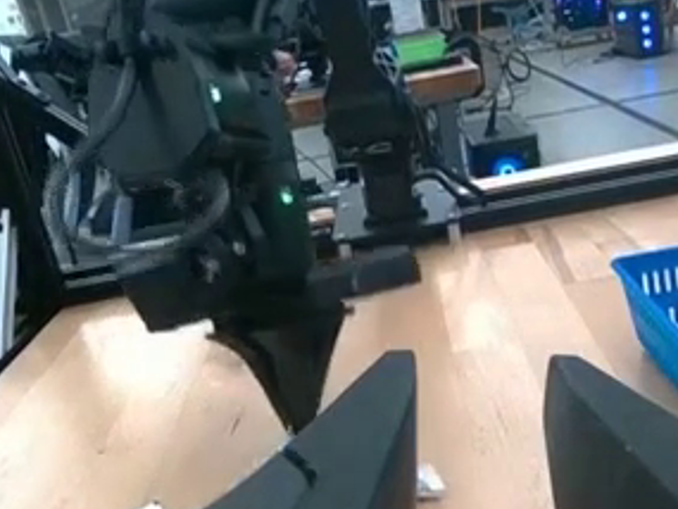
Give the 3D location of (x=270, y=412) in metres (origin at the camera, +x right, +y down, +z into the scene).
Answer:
(-0.045, 0.105, 0.515)

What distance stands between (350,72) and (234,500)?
651 mm

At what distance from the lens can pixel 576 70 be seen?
4434mm

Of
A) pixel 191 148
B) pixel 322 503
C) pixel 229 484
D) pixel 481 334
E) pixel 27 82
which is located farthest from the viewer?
pixel 27 82

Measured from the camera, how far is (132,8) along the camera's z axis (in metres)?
0.376

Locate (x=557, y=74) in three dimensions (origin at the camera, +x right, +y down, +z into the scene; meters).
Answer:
(1.281, -1.048, 4.428)

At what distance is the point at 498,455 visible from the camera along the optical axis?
1.364 ft

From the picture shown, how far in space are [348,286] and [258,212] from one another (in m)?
0.063

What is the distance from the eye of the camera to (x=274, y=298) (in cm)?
41.0

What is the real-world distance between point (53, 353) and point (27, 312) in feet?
0.214

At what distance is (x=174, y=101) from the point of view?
14.20 inches

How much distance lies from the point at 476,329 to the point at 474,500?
20.4cm

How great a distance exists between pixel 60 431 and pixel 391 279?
27.9 cm

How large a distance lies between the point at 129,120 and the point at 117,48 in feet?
0.111

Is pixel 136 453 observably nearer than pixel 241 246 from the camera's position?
No

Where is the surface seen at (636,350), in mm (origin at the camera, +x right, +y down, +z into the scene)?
(196, 63, 491)

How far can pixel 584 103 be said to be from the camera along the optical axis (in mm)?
3703

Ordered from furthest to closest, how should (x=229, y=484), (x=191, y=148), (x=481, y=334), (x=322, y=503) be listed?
(x=481, y=334) → (x=229, y=484) → (x=191, y=148) → (x=322, y=503)

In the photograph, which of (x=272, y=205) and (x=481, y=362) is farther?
(x=481, y=362)

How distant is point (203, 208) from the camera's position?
379 mm

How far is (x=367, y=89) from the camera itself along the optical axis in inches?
27.34

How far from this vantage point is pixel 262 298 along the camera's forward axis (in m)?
0.408

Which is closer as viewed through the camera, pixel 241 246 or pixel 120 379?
pixel 241 246
